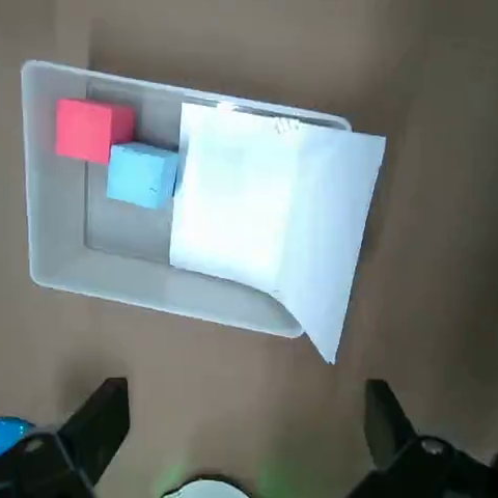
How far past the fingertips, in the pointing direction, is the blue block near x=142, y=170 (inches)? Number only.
11.9
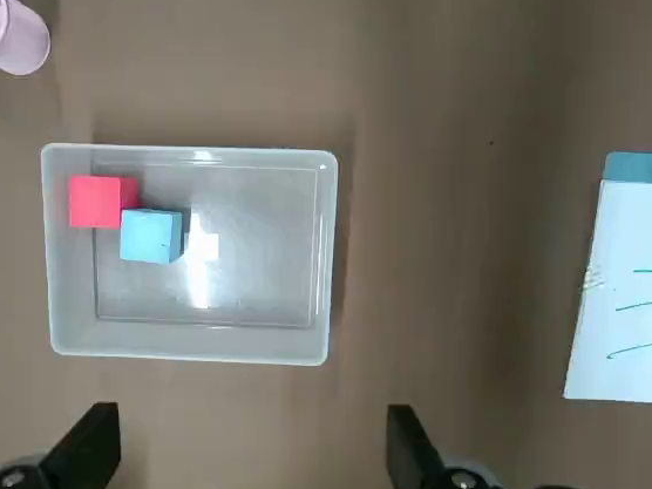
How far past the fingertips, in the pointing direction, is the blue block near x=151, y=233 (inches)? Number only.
15.5
